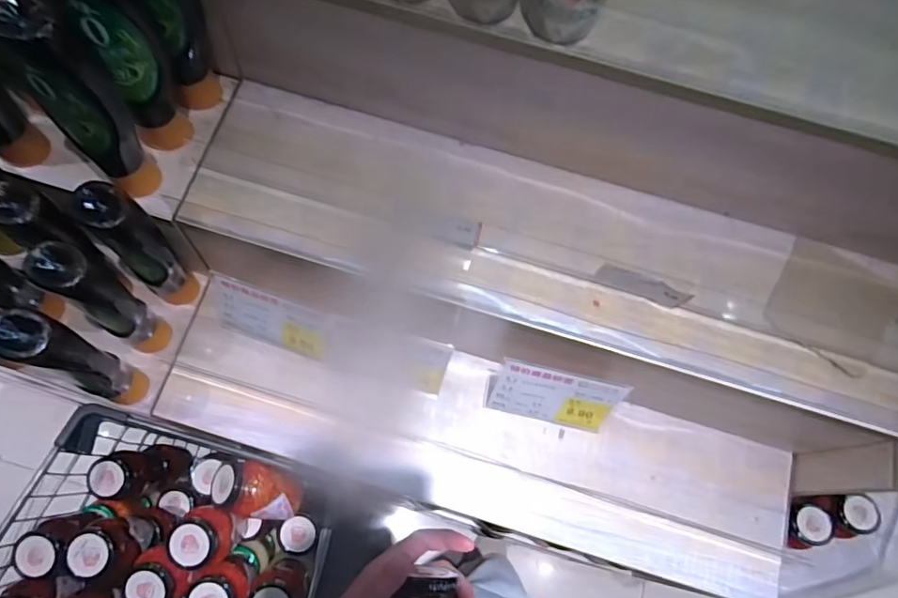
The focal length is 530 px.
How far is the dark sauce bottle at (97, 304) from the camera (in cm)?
60.1
